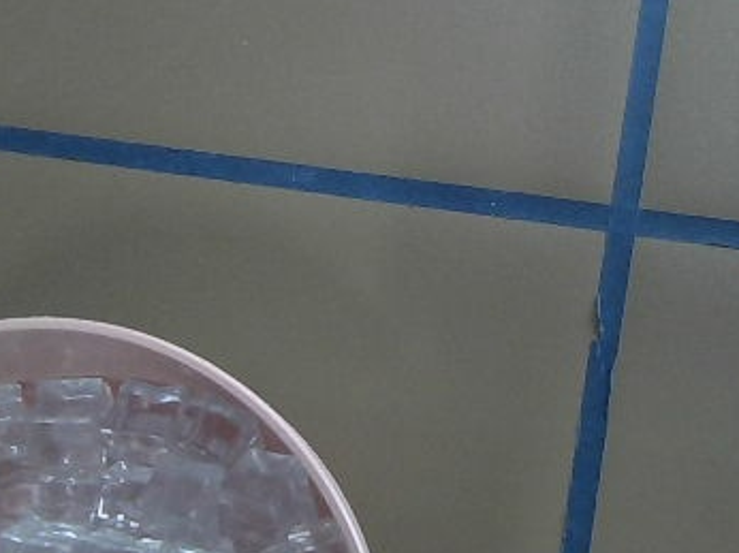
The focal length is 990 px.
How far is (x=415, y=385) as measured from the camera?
36.1 cm

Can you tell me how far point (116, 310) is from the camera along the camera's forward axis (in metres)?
0.387

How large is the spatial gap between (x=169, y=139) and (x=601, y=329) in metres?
0.180

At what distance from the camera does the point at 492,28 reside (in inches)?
14.54

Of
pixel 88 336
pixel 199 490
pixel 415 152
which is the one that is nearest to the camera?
pixel 88 336

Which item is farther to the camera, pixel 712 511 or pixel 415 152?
pixel 415 152

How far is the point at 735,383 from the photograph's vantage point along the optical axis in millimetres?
339

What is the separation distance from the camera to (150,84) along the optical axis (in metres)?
0.394

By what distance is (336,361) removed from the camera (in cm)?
36.8

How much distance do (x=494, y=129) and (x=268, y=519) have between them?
0.161 m

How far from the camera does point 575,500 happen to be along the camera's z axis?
1.134 ft

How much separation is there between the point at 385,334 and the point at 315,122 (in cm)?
8.5

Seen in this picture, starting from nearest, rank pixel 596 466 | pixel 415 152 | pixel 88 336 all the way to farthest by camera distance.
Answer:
pixel 88 336 < pixel 596 466 < pixel 415 152

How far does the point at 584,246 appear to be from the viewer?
1.162ft

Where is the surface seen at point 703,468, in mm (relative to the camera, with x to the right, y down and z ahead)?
(117, 68, 338)

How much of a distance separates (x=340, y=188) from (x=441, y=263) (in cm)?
4.8

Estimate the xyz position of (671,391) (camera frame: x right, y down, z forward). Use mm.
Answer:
(107, 41, 343)

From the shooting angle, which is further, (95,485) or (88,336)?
(95,485)

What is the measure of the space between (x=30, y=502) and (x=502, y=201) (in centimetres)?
19.1

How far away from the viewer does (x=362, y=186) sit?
1.223 ft

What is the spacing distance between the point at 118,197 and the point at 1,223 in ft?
0.159

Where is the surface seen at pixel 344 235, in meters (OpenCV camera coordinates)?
(-0.009, -0.015, 0.372)
